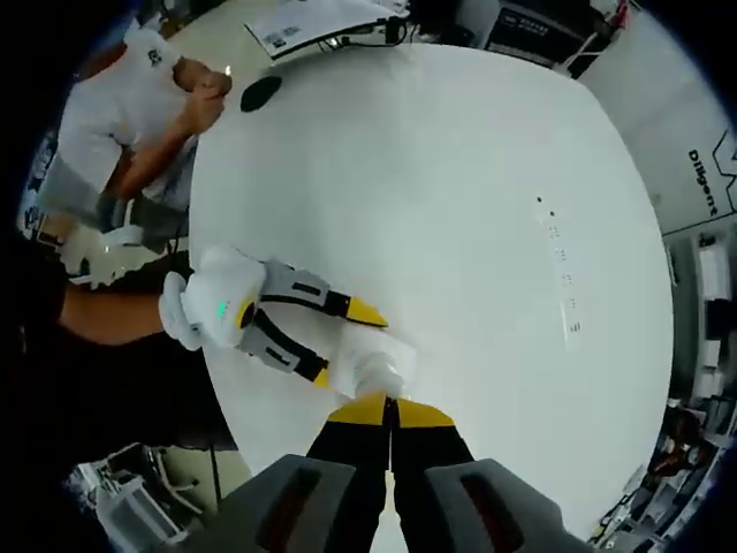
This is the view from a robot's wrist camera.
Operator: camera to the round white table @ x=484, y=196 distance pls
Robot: 33.2 centimetres.
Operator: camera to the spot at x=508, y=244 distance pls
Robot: 32.7 centimetres.
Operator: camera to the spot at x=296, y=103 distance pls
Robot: 33.3 centimetres.
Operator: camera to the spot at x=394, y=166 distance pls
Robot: 32.8 centimetres.
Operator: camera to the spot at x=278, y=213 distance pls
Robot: 31.3 centimetres.
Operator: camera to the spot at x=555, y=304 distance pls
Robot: 32.3 centimetres.
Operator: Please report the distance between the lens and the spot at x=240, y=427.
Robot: 27.9 centimetres.
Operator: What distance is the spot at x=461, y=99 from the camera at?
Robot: 35.2 centimetres.
